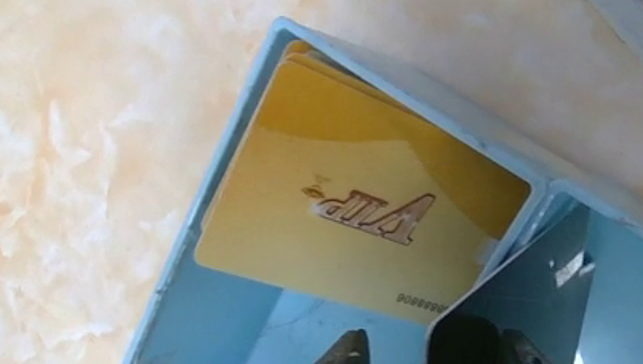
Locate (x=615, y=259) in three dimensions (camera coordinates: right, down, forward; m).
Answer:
(0.090, 0.023, 0.199)

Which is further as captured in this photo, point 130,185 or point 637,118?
point 130,185

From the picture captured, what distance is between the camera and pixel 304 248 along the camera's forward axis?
177 mm

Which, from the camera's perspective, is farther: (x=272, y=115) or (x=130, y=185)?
(x=130, y=185)

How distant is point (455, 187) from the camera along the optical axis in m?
0.18

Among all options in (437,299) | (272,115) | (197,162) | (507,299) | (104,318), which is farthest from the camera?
(104,318)

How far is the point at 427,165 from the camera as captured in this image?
17.4 cm

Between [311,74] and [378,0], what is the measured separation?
0.08m

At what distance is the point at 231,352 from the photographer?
243 millimetres

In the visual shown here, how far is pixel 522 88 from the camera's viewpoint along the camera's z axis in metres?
0.21

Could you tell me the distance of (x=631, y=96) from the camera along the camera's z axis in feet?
0.65

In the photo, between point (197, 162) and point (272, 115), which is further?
point (197, 162)

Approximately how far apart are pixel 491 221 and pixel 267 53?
72 mm

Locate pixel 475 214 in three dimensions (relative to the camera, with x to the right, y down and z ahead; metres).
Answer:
(0.042, 0.009, 0.182)

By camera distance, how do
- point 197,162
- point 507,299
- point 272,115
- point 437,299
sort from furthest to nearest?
point 197,162
point 437,299
point 272,115
point 507,299

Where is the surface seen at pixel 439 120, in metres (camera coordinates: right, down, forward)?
(0.027, -0.014, 0.155)

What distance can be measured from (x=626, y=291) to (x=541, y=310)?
65 millimetres

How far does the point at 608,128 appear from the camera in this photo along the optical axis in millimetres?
200

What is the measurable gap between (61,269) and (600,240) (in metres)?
0.21

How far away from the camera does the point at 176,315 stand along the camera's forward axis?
19.8cm

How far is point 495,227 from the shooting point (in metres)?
0.18

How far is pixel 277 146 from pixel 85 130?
0.15 meters

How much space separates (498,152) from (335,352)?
5.7 centimetres
